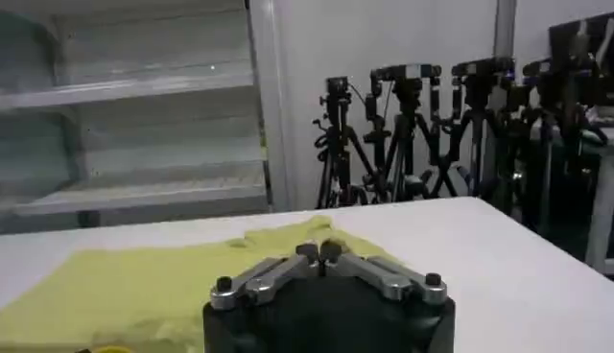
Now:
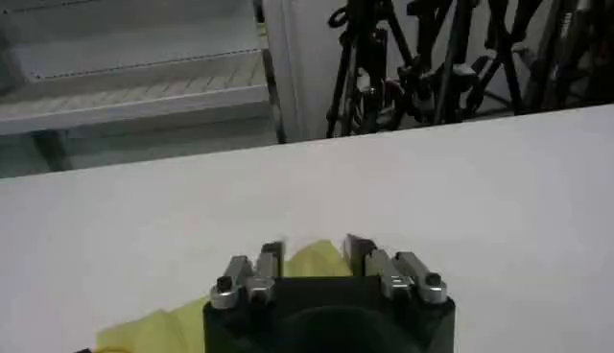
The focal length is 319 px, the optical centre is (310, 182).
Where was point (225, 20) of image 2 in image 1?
[241, 140]
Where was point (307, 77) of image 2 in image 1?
[299, 181]
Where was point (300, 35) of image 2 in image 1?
[295, 152]
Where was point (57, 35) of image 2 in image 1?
[119, 145]
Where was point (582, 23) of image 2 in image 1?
[485, 152]
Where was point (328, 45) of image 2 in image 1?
[316, 159]
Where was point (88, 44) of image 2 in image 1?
[139, 152]
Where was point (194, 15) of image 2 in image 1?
[219, 136]
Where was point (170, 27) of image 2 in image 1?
[200, 143]
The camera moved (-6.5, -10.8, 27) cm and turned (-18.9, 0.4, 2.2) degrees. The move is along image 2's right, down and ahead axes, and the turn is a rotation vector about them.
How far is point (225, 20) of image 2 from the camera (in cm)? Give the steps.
Match in image 1: (241, 140)
Lens distortion: small
Without the rotation = (241, 140) rotated by (18.9, -0.4, -2.2) degrees = (227, 27)
Disparity in y = 27 - 20 = 7 px, too small to triangulate
Depth by eye ≈ 101.6 cm
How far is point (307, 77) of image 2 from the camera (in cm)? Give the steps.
Match in image 1: (299, 181)
Lens distortion: small
Without the rotation = (299, 181) rotated by (18.9, -0.4, -2.2) degrees = (294, 72)
Disparity in x = 294 - 307 = -13 px
Pixels from centre = 294 - 310 = -16 px
Depth = (focal length * move right - pixels from centre * move ahead) / disparity = (319 * (-6.5) - (-16) * 27) / (-13) = (-2073.5 - (-432)) / (-13) = -1641.5 / (-13) = 126.3 cm
